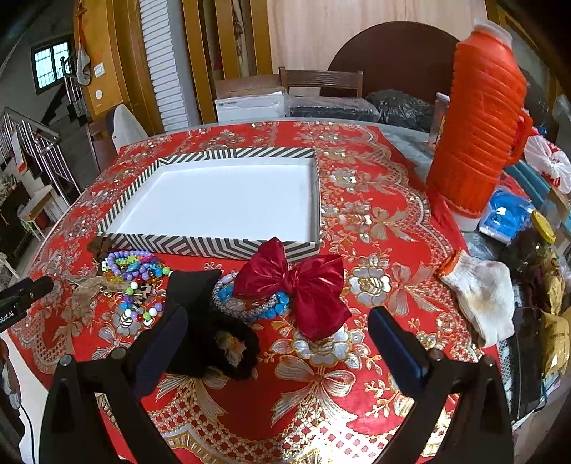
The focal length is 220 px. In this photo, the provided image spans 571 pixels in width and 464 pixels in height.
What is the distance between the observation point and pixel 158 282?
0.762 feet

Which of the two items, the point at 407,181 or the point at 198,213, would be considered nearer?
the point at 198,213

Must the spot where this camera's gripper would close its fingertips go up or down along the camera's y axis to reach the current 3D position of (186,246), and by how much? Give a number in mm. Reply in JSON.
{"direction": "up", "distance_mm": 34}

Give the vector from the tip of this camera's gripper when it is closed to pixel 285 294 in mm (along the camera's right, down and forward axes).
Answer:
(8, 12, 77)

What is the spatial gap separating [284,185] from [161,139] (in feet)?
1.76

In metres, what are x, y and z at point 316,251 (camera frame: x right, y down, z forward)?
(0.041, 0.007, 0.217)

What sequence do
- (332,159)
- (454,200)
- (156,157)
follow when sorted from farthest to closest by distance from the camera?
1. (156,157)
2. (332,159)
3. (454,200)

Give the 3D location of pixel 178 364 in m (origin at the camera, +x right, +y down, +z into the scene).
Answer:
(-0.084, 0.104, 0.155)

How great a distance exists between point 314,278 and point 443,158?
0.28m

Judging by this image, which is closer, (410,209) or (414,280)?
(414,280)

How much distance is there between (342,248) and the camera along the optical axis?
251 mm

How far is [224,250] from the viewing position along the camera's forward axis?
23.4 centimetres

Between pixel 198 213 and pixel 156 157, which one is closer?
pixel 198 213

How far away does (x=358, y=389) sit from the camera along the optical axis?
0.15 metres

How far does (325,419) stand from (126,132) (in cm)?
139.1

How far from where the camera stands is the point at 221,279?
21.6 cm

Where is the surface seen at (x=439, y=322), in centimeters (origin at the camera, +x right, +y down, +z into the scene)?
(17.4, 8.3, 17.3)

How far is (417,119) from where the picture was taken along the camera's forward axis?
0.62 meters

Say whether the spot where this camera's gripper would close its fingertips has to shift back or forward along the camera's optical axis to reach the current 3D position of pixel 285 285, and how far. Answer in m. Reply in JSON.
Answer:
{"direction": "forward", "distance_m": 0.064}

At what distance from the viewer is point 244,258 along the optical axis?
242mm

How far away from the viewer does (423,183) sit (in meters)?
0.31

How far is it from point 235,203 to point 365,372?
27.4 cm

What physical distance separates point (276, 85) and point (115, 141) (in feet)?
3.20

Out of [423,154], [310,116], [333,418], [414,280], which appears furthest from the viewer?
[310,116]

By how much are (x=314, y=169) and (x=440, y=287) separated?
10.08 inches

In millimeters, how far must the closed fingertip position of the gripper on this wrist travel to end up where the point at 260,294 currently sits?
68

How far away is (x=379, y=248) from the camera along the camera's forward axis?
0.808 ft
